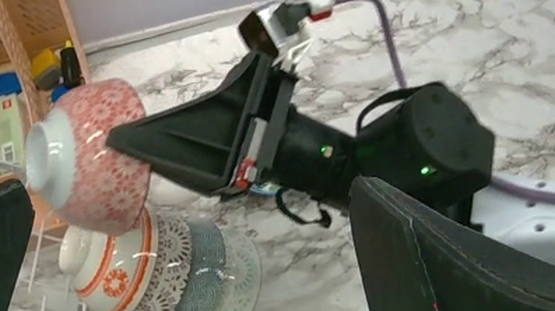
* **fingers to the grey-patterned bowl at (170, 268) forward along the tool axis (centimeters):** 13
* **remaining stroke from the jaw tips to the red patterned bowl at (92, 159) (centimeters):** 13
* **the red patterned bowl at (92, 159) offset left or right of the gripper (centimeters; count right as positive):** -7
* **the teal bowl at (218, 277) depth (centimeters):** 51
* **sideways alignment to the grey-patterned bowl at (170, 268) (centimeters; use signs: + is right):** -3
